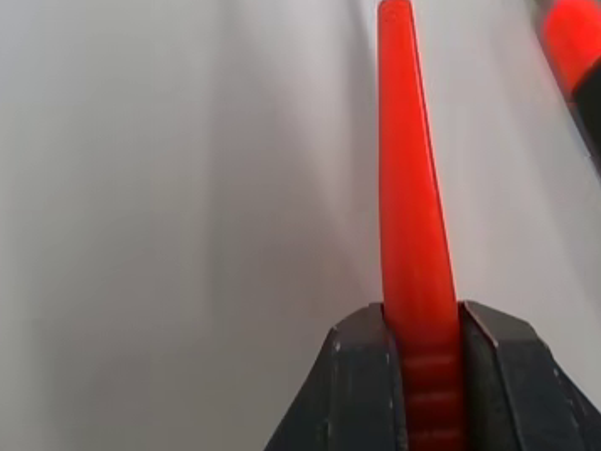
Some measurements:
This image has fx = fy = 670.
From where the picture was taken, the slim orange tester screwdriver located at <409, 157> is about 10 centimetres away.
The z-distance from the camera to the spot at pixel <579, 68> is 12 centimetres.
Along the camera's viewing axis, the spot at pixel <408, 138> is 11 centimetres out.
